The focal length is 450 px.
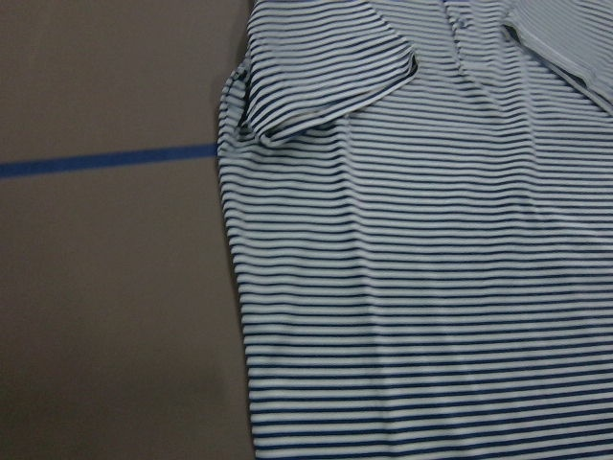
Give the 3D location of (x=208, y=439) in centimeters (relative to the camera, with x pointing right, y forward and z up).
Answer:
(-5.3, 23.9, -11.1)

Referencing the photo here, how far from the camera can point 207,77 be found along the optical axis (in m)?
0.316

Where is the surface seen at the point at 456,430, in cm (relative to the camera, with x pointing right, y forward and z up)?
(9.1, 27.0, -12.0)

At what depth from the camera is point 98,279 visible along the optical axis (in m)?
0.254

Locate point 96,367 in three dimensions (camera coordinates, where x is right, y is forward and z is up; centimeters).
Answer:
(-11.3, 23.9, -7.2)

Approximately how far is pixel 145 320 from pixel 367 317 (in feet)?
0.435

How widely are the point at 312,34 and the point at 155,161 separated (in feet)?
0.526

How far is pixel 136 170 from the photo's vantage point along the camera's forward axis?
11.04 inches

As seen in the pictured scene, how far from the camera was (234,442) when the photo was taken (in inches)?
9.53

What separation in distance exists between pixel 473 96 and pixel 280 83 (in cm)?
16.5

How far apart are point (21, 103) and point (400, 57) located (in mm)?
272

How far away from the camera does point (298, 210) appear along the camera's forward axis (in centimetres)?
29.6

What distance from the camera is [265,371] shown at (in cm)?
25.6

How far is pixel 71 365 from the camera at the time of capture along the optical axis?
0.236 m

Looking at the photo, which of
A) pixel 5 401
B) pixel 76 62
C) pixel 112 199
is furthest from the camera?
pixel 76 62

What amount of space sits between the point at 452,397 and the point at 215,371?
0.147 m

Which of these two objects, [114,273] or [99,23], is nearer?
[114,273]

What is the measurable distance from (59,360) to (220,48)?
0.233 m

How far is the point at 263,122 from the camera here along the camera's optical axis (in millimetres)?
291

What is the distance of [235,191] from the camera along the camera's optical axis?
0.290m

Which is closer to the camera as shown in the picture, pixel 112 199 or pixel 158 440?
pixel 158 440

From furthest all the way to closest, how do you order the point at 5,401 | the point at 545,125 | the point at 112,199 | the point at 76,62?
the point at 545,125 → the point at 76,62 → the point at 112,199 → the point at 5,401
